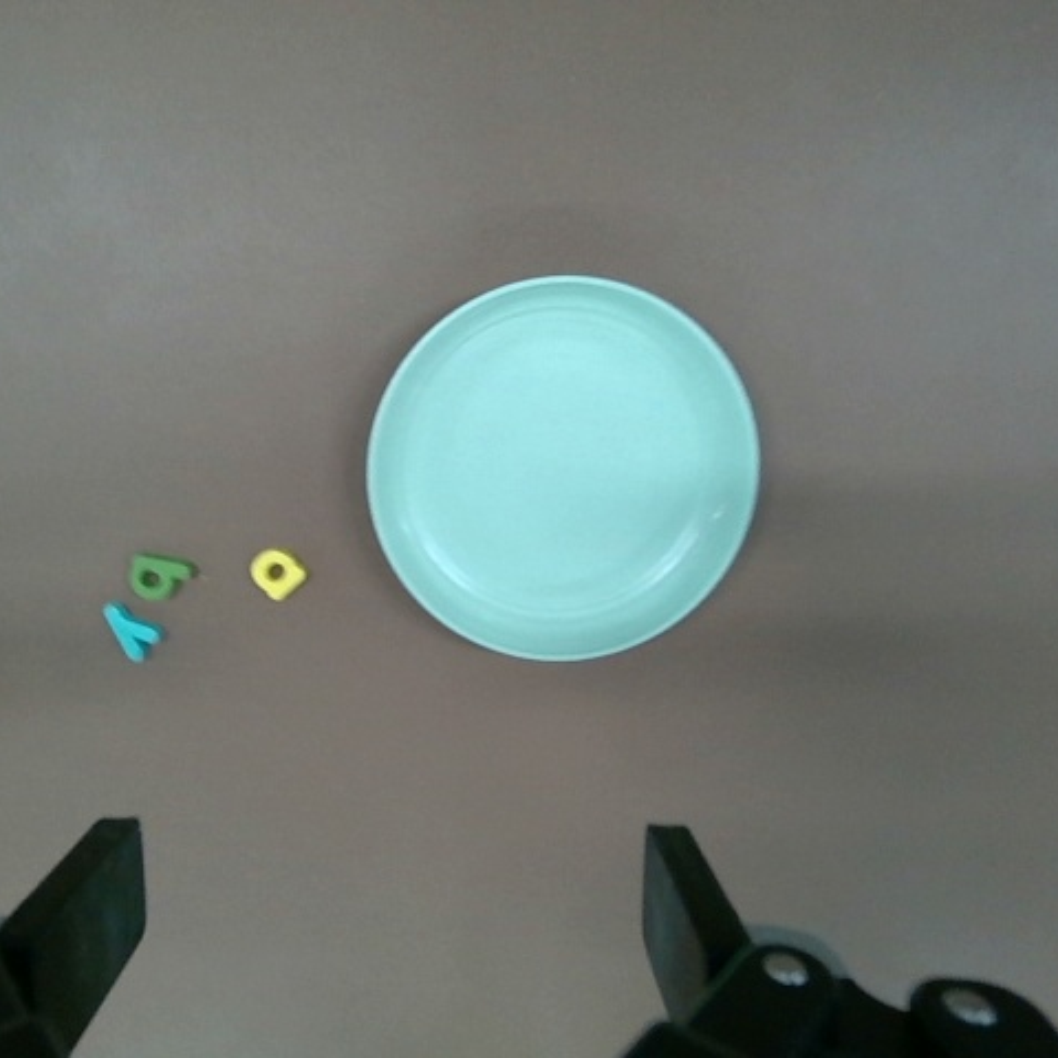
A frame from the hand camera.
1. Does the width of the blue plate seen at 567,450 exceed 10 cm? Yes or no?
Yes
